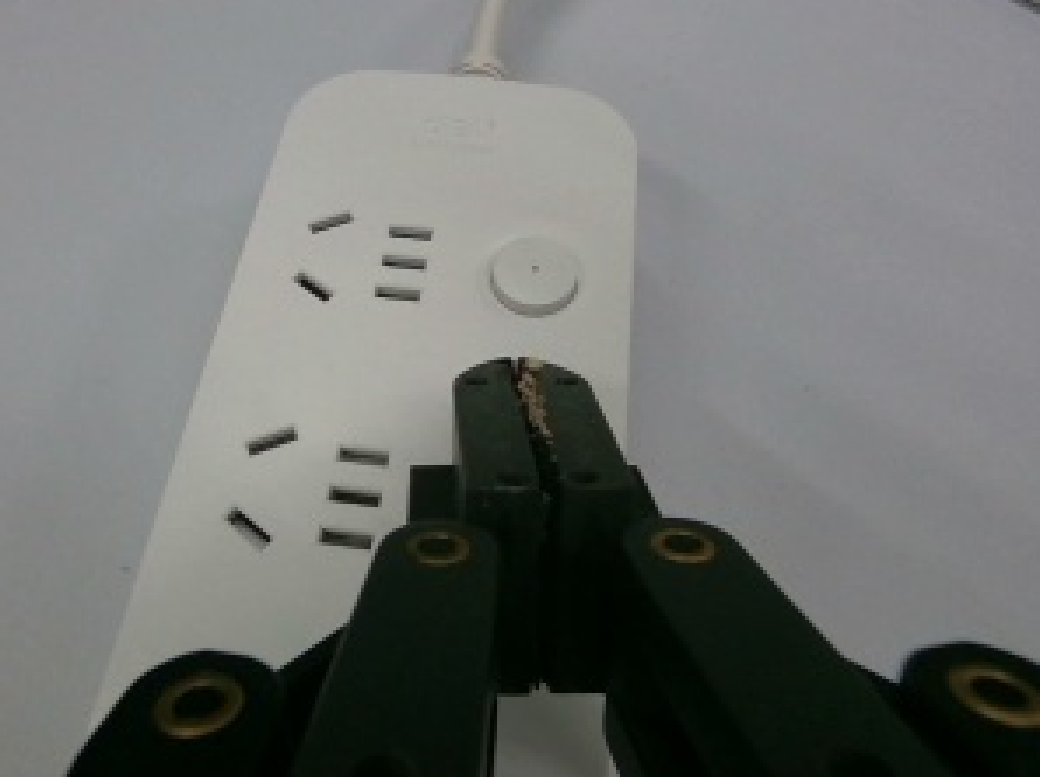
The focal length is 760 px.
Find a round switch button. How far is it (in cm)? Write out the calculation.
Pixel: (534, 278)
Edges: (491, 278), (579, 278)
Size in the image = 579 − 491 = 88 px
Actual size ≈ 1.4 cm
Depth = focal length × actual size / size in the image = 760 × 1.4 / 88 = 12.1 cm
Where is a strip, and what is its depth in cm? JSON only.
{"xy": [418, 327], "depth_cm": 12.3}
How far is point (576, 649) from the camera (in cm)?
7.5
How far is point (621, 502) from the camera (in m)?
0.074
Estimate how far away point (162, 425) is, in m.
0.150
